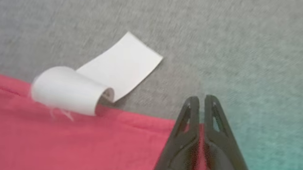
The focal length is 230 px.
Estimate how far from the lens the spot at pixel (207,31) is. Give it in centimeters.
Approximately 12 cm.
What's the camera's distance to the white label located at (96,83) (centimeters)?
That's 11 cm.
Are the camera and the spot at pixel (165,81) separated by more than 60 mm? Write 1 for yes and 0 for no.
1
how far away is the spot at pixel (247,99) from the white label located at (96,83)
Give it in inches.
About 3 in, straight-line.
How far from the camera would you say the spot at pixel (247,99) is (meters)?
I'd estimate 0.10 m.
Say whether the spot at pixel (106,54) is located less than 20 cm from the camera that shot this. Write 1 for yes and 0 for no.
1
